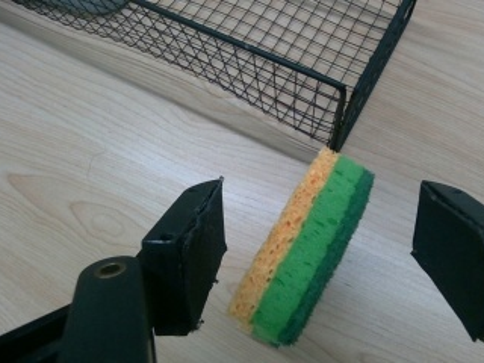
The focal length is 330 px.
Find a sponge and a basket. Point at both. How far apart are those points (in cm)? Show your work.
Sponge: pixel (300, 254), depth ~ 11.4 cm
Basket: pixel (301, 52), depth ~ 26.7 cm
Offset across the image ~ 13.1 cm
Depth offset = 26.7 - 11.4 = 15.3 cm
Distance = sqrt(offset across the image**2 + depth offset**2) = sqrt(13.1**2 + 15.3**2) = 20.1 cm
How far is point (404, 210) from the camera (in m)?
0.220
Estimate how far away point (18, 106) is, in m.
0.260
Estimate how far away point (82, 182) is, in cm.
23.5
